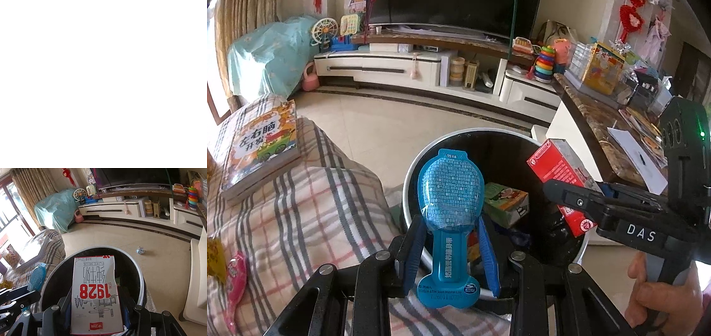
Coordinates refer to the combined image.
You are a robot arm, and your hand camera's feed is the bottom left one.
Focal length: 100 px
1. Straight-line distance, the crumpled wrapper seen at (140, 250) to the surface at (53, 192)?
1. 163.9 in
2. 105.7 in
2
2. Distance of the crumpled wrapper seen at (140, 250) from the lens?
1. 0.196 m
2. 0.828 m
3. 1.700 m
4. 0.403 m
2
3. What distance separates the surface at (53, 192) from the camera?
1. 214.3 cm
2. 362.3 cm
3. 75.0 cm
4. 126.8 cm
1
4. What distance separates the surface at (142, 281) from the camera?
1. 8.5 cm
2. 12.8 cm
2
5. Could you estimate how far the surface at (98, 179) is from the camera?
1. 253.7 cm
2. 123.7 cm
2
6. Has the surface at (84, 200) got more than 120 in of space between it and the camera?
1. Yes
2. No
2
